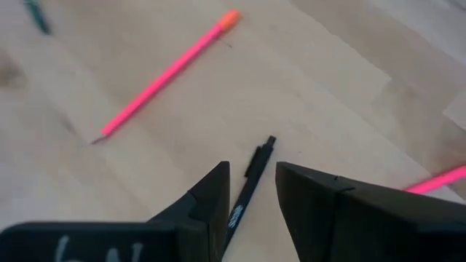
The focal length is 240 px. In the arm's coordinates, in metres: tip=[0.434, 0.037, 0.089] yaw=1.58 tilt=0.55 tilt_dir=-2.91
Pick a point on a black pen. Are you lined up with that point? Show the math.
Black pen: pixel (250, 181)
Going straight down, the gripper lands at: (259, 172)
Error right in the image: about -0.007 m
Error up in the image: about -0.008 m
Image right, in the arm's axes = (cos(yaw), sin(yaw)) = (cos(1.58), sin(1.58)) = (-0.009, 1.000)
Image up, in the arm's axes = (-sin(yaw), cos(yaw)) = (-1.000, -0.009)
Move = error right * image right + error up * image up = -0.007 * (-0.009, 1.000) + (-0.008) * (-1.000, -0.009) = (0.008, -0.007) m
Goal = tip + move = (0.434, 0.037) + (0.008, -0.007) = (0.442, 0.030) m
Distance to move = sqrt(0.008^2 + (-0.007)^2) = 0.011 m
Lined up (within 0.02 m)? 0.011 < 0.02, so yes
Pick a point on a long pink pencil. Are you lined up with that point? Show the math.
Long pink pencil: pixel (164, 76)
Going straight down, the gripper lands at: (259, 172)
Error right in the image: about -0.090 m
Error up in the image: about 0.092 m
Image right, in the arm's axes = (cos(yaw), sin(yaw)) = (cos(1.58), sin(1.58)) = (-0.009, 1.000)
Image up, in the arm's axes = (-sin(yaw), cos(yaw)) = (-1.000, -0.009)
Move = error right * image right + error up * image up = -0.090 * (-0.009, 1.000) + 0.092 * (-1.000, -0.009) = (-0.091, -0.091) m
Goal = tip + move = (0.434, 0.037) + (-0.091, -0.091) = (0.343, -0.054) m
Distance to move = sqrt((-0.091)^2 + (-0.091)^2) = 0.129 m
Lined up (within 0.02 m)? 0.129 >= 0.02, so no
